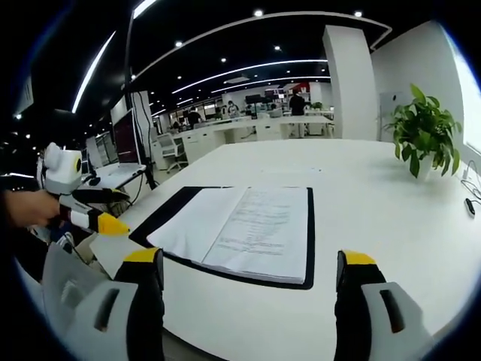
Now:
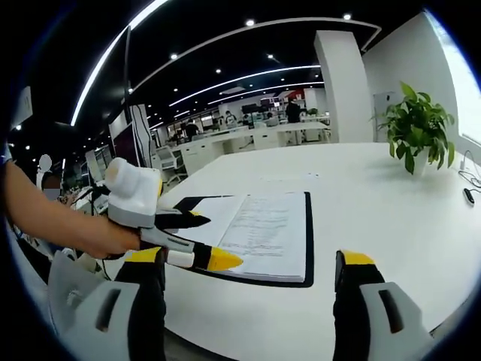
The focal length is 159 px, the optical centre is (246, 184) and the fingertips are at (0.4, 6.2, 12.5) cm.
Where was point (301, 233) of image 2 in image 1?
[302, 231]
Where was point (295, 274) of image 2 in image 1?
[295, 275]
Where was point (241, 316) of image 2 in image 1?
[240, 316]
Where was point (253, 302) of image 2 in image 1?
[252, 303]
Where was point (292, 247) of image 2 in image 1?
[293, 245]
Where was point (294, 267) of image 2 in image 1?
[293, 267]
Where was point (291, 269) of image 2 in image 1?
[290, 270]
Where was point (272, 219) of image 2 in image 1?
[273, 214]
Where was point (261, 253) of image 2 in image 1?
[260, 251]
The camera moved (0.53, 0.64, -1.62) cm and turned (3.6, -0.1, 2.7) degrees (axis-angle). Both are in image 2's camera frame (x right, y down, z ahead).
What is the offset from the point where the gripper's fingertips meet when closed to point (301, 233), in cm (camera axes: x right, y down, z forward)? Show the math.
In image 1: (302, 231)
Lens distortion: small
Corrected for the turn = (302, 231) rotated by (-3.6, 0.1, -2.7) degrees = (306, 239)
Shift in y = 239 − 233 = 6 px, too small to triangulate
Estimated depth ≈ 30.5 cm
Right of the camera ≈ 11.4 cm
Down from the camera ≈ 10.2 cm
From the fingertips = (right, down, depth) − fingertips = (11.4, 10.2, 30.5) − (0.4, 6.2, 12.5) = (11.0, 4.0, 18.0) cm
Between the fingers? no
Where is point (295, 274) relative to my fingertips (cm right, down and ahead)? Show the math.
In image 1: (295, 275)
Lens distortion: too large to triangulate
Estimated depth ≈ 21.7 cm
Right of the camera ≈ 7.8 cm
Down from the camera ≈ 14.4 cm
From the fingertips = (right, down, depth) − fingertips = (7.8, 14.4, 21.7) − (0.4, 6.2, 12.5) = (7.4, 8.2, 9.2) cm
Between the fingers? no
